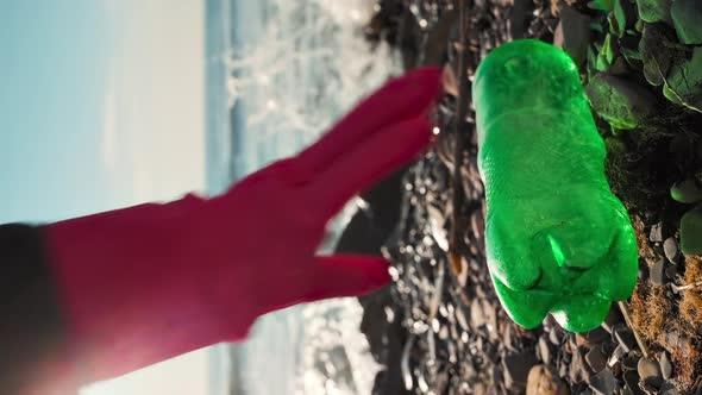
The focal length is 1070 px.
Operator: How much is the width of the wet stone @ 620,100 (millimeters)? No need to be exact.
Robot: 35 mm
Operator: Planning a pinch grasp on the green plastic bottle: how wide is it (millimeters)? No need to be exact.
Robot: 84 mm
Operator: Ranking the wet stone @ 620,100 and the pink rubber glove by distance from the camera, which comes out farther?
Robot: the wet stone
